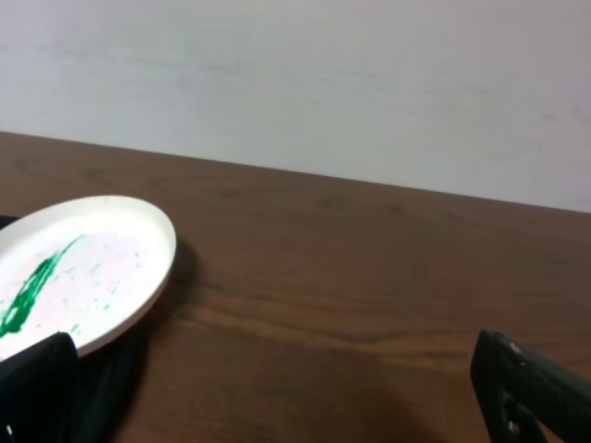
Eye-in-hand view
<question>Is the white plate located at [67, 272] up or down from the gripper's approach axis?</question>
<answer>Down.</answer>
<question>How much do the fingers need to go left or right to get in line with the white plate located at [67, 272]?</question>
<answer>16.9 centimeters left.</answer>
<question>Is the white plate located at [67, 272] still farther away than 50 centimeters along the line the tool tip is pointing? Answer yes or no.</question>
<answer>No.</answer>
